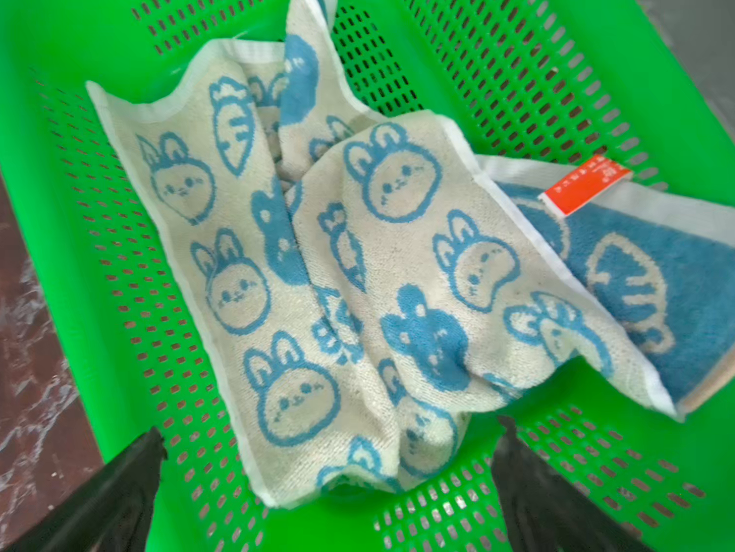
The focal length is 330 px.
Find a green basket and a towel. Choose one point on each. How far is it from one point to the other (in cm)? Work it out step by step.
Green basket: at (526, 49), depth ≈ 17.3 cm
Towel: at (385, 301), depth ≈ 18.9 cm
Difference across the image ≈ 14.4 cm
Depth difference = 18.9 − 17.3 = 1.6 cm
Straight-line distance = √(difference across the image² + depth difference²) = √(14.4² + 1.6²) = 14.5 cm
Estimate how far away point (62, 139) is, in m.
0.16
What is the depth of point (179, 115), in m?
0.24
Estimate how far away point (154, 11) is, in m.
0.21
